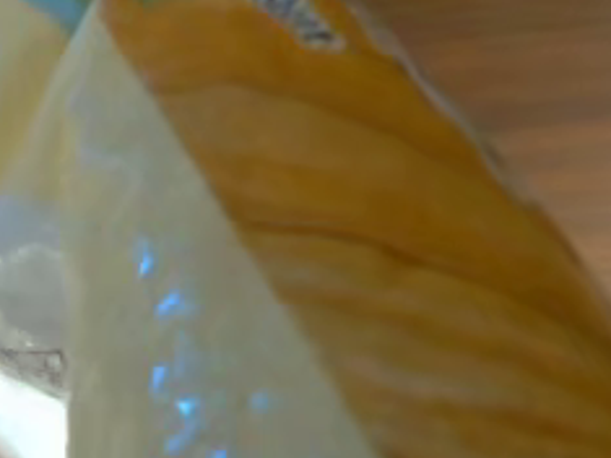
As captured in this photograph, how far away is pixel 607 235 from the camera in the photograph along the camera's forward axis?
16.9 centimetres

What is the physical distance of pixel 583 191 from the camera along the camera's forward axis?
16.7 cm

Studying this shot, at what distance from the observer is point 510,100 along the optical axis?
16.4cm

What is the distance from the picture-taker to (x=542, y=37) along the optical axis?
158mm

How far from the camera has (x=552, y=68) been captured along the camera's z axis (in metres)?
0.16
